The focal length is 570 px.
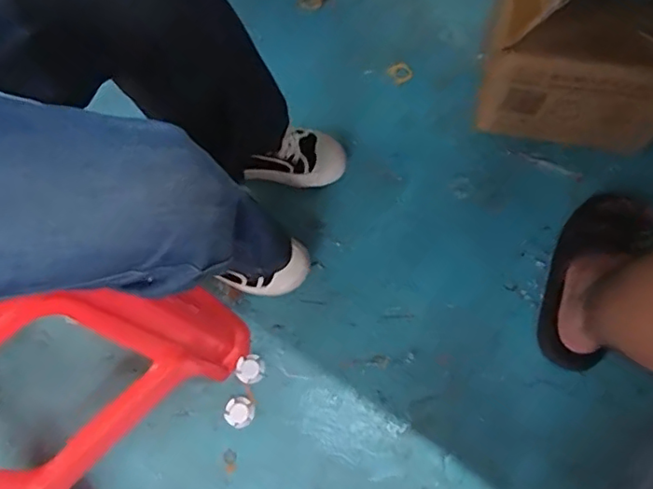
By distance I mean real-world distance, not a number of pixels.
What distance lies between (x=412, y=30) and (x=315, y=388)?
643mm

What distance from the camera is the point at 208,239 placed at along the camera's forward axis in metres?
0.41

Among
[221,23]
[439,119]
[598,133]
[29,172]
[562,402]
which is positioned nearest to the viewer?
[29,172]

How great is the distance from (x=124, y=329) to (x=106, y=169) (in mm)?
260

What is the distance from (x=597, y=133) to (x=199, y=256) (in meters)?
0.68

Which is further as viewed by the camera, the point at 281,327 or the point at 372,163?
the point at 372,163

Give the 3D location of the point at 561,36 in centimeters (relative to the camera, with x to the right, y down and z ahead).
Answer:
(29.2, -25.9, 71.6)

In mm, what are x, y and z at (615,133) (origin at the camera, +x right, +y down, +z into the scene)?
(422, -162, 840)

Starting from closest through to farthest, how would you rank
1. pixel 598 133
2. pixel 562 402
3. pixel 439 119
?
pixel 562 402 → pixel 598 133 → pixel 439 119

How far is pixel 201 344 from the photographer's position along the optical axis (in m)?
0.73

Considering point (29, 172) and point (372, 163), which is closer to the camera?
point (29, 172)

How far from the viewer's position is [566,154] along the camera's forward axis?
2.989 feet

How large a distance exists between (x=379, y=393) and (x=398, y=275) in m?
0.18

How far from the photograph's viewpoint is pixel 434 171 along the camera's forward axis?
0.92 metres

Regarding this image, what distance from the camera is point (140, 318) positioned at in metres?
0.59

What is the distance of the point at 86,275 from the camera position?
38.1 centimetres

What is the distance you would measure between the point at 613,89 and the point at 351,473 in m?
0.62

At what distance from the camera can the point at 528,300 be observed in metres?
0.84

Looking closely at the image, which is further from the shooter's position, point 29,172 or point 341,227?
point 341,227

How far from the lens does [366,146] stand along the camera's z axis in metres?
0.94

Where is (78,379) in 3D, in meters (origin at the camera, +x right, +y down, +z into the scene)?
(-0.363, 0.198, 0.842)

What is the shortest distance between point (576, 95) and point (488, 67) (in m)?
0.13

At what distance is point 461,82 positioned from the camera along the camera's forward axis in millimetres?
958
